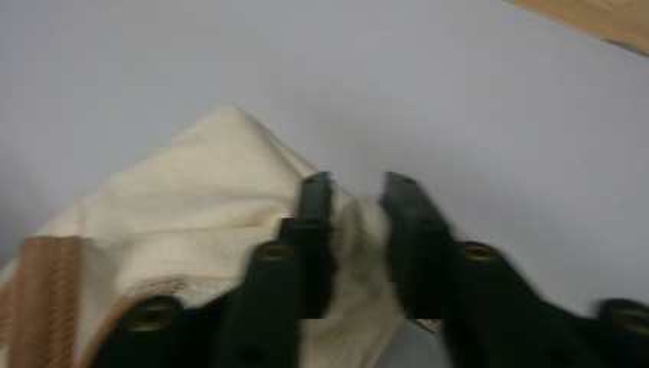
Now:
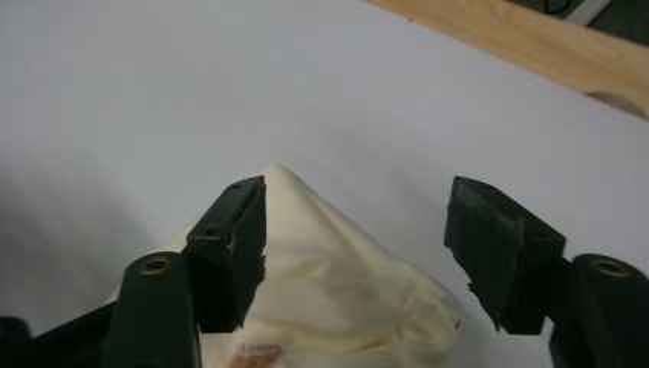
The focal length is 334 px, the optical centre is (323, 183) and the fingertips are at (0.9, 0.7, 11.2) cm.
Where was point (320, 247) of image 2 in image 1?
[278, 194]
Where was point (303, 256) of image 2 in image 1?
[257, 204]
